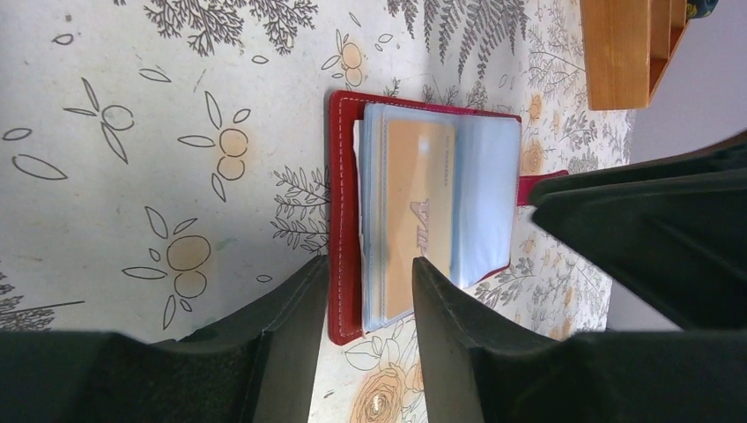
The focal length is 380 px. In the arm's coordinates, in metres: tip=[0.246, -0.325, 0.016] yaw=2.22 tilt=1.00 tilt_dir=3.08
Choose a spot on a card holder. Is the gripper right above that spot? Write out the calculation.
Card holder: pixel (349, 101)
Where the gripper would land: (351, 257)
Gap right in the image: about -0.001 m
Gap up in the image: about 0.062 m
Image right, in the arm's axes = (cos(yaw), sin(yaw)) = (cos(2.22), sin(2.22)) = (-0.605, 0.797)
Image up, in the arm's axes = (-sin(yaw), cos(yaw)) = (-0.797, -0.605)
Move = gap right * image right + gap up * image up = -0.001 * (-0.605, 0.797) + 0.062 * (-0.797, -0.605) = (-0.049, -0.038) m
New position = tip + move = (0.246, -0.325) + (-0.049, -0.038) = (0.197, -0.363) m
Length of the move = sqrt((-0.049)^2 + (-0.038)^2) = 0.062 m
Lined up (within 0.02 m)? 0.062 >= 0.02, so no
